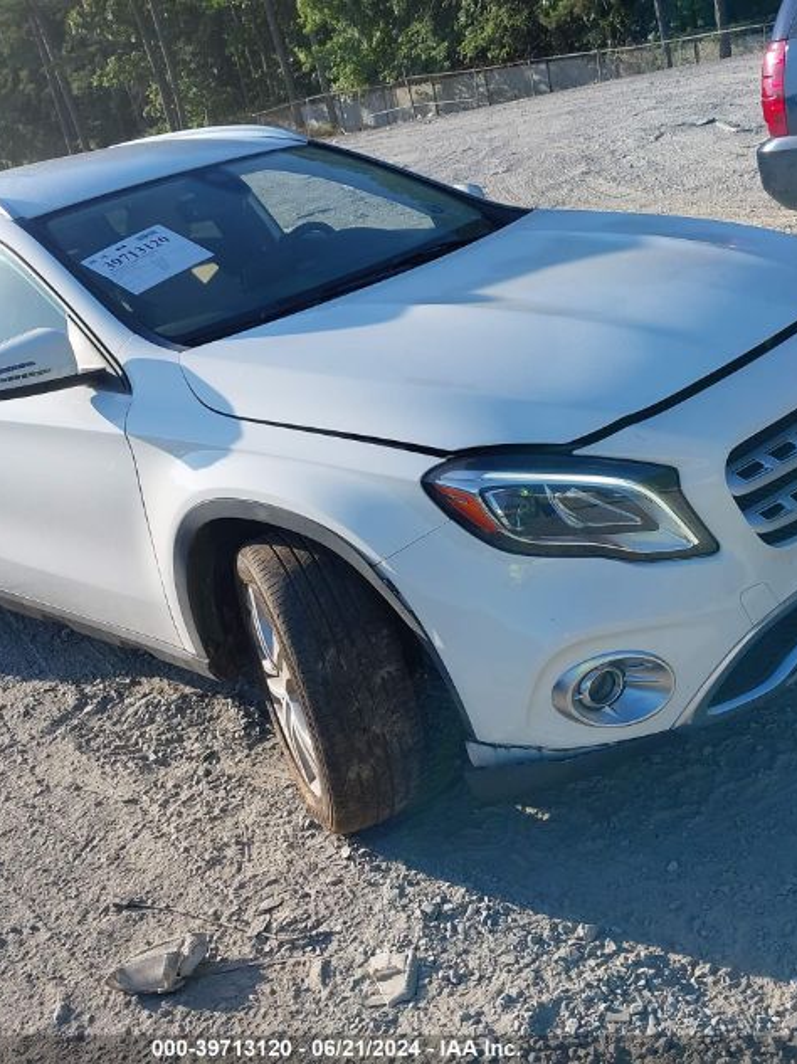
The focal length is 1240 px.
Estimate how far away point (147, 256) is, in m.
3.792
